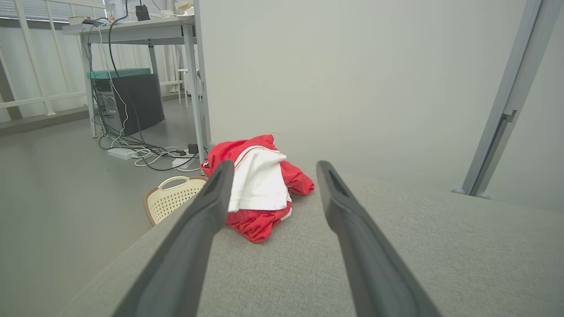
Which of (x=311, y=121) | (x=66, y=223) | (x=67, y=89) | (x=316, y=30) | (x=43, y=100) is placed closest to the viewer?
(x=316, y=30)

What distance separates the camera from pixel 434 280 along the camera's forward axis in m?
0.235

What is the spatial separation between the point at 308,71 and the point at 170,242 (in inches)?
28.40

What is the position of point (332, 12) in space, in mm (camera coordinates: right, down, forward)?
(150, -420, 625)

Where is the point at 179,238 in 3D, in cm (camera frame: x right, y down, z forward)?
(-3.2, 2.6, 6.6)

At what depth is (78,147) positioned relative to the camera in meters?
1.537

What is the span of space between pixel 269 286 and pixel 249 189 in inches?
5.02

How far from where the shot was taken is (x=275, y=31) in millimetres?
703

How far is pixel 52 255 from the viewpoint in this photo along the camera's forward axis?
0.718m

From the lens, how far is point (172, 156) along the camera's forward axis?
53.93 inches

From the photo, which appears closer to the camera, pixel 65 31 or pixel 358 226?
pixel 358 226

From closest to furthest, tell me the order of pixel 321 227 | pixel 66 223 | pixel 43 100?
pixel 321 227
pixel 66 223
pixel 43 100

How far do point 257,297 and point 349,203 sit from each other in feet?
0.682

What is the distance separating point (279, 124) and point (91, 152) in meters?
1.480

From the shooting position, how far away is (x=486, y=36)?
1.686 feet

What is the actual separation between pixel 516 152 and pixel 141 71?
2212 millimetres

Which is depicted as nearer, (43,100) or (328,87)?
(328,87)

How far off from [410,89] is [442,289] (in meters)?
0.555

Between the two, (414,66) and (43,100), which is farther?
(43,100)

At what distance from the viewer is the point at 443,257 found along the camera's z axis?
264mm

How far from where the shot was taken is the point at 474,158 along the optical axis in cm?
61.8

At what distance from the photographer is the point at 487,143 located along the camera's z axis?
0.596 m

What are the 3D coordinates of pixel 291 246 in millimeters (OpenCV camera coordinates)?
(14, 123, 286)
